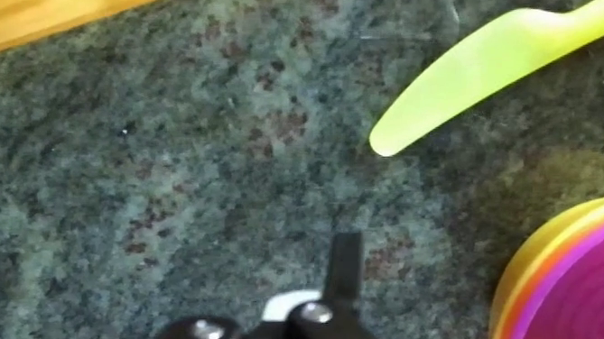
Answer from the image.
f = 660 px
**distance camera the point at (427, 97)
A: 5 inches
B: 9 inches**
B

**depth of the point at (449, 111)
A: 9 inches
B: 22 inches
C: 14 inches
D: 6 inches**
A

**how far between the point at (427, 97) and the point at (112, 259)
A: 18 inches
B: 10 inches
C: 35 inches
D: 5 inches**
D

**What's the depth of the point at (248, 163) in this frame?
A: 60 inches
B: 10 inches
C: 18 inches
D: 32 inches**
B

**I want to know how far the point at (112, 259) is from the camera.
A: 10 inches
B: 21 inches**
A

